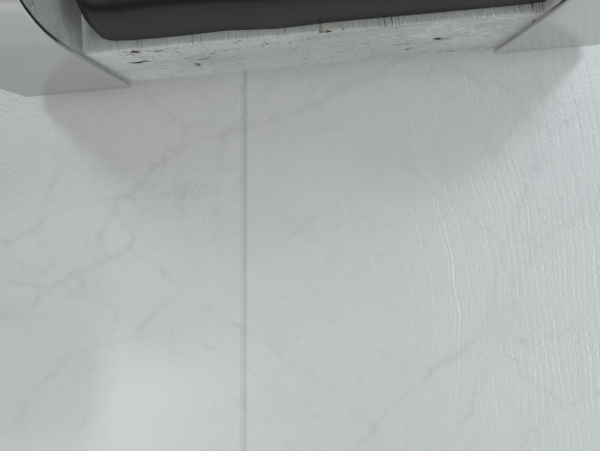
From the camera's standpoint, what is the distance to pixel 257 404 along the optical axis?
1346 millimetres

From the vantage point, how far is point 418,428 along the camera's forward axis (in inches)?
53.0

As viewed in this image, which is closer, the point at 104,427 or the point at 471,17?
the point at 471,17

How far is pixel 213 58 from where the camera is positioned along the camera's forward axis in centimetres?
113

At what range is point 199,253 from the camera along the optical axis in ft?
4.38

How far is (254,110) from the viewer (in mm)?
1326

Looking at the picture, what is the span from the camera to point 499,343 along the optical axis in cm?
134

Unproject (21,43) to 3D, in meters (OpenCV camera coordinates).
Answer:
(-0.27, -0.18, 0.89)

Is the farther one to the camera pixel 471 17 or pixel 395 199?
pixel 395 199

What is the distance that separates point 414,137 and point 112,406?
23.0 inches

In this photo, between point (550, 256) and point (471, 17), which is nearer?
point (471, 17)

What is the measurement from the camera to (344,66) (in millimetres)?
1322

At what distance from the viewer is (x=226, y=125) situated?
133 centimetres

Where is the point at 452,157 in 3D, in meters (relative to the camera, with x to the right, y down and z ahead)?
(0.22, -0.10, 1.33)

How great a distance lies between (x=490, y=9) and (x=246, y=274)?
54cm

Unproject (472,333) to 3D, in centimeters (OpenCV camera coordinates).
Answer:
(25, 16, 134)

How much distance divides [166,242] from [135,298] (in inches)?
3.7

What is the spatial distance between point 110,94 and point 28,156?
0.15 m

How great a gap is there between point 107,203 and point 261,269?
9.6 inches

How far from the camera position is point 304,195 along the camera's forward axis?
1.33 metres

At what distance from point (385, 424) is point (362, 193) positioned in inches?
13.2
